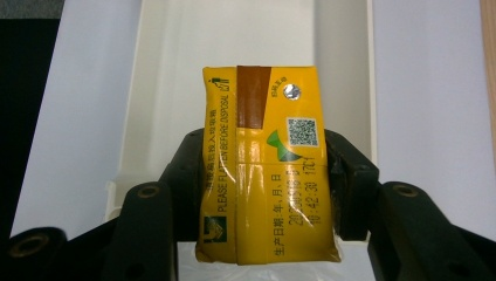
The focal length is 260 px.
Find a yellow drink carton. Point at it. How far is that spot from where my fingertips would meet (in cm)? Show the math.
Where the fingertips would meet: pixel (267, 155), depth: about 11.2 cm
Yellow drink carton: pixel (264, 168), depth: about 8.0 cm
Ahead = object depth - fingertip depth = 8.0 - 11.2 = -3.2 cm
Right of the fingertips: about -0.3 cm
Down from the fingertips: about 0.2 cm
Straight-line distance = sqrt(ahead^2 + right^2 + down^2) = sqrt((-3.2)^2 + (-0.3)^2 + 0.2^2) = 3.2 cm
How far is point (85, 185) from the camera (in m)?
0.245
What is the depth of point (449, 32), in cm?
32.0
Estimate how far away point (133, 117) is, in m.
0.241
